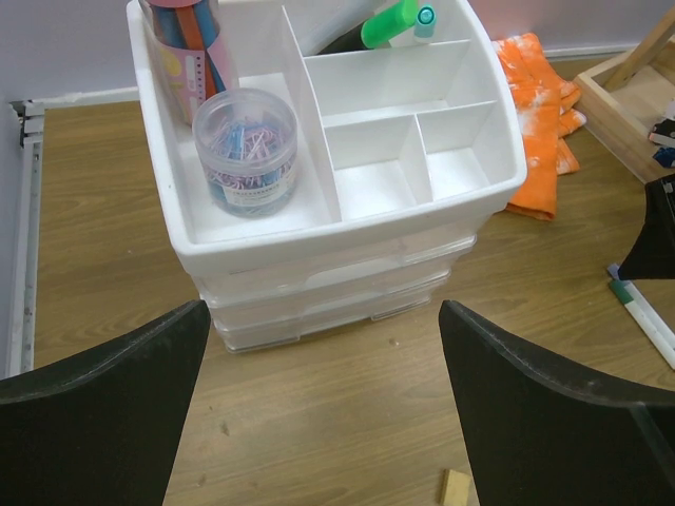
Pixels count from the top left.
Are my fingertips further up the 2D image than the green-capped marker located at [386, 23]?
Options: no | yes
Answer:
no
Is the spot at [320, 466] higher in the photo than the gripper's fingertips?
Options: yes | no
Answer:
no
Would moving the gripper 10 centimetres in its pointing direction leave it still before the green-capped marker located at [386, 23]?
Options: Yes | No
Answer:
Yes
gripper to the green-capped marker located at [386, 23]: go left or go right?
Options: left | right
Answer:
right
